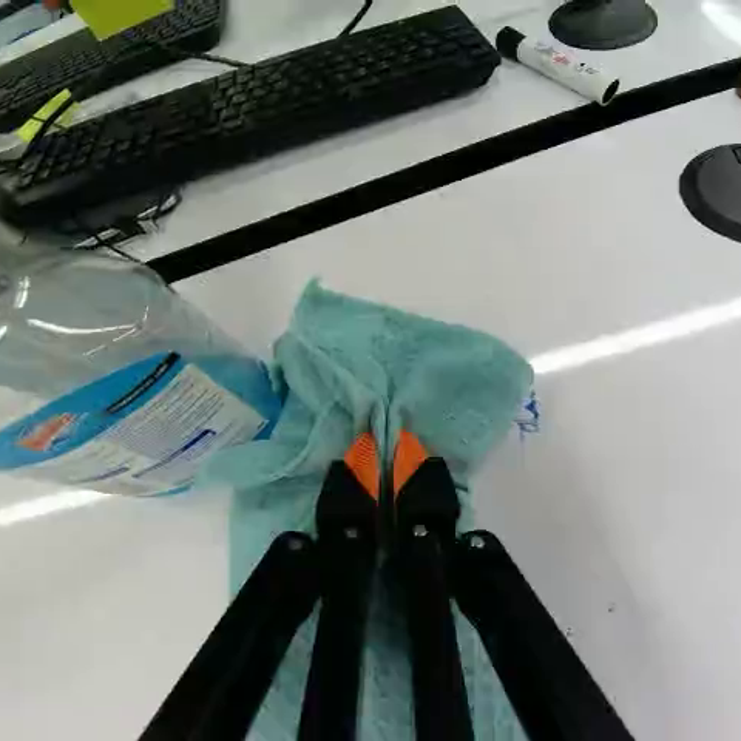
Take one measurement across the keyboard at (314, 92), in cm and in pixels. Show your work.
Physical size ≈ 43.6 cm
Endpoints: (12, 188), (486, 38)
Apparent size = sqrt((486 - 12)^2 + (188 - 38)^2) = 497 px
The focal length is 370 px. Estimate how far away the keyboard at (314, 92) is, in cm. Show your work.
Depth = focal length * physical size / apparent size = 370 * 43.6 / 497 = 32.5 cm
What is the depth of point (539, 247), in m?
0.251
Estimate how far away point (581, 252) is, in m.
0.244
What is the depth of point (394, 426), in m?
0.153
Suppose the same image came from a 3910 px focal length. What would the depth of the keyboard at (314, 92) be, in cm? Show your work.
Depth = focal length * physical size / apparent size = 3910 * 43.6 / 497 = 343.0 cm
